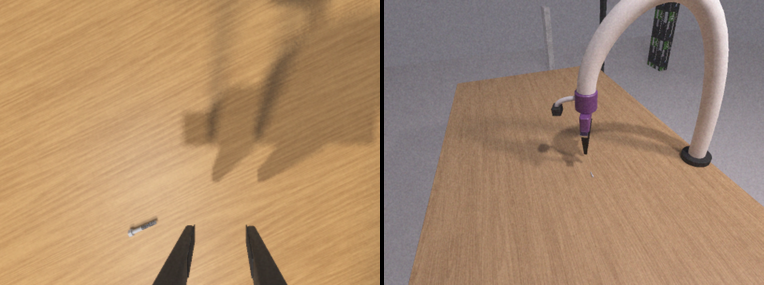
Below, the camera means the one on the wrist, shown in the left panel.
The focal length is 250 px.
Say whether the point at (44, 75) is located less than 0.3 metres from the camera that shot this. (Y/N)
Y
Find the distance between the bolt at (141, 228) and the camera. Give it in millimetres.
It's 198 millimetres away.
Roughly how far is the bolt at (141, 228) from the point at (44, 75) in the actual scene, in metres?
Estimated: 0.131 metres.
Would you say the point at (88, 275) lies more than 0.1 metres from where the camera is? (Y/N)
Y
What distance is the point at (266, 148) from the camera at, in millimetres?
Maybe 180 millimetres.
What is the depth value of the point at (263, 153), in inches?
Approximately 7.1 inches.
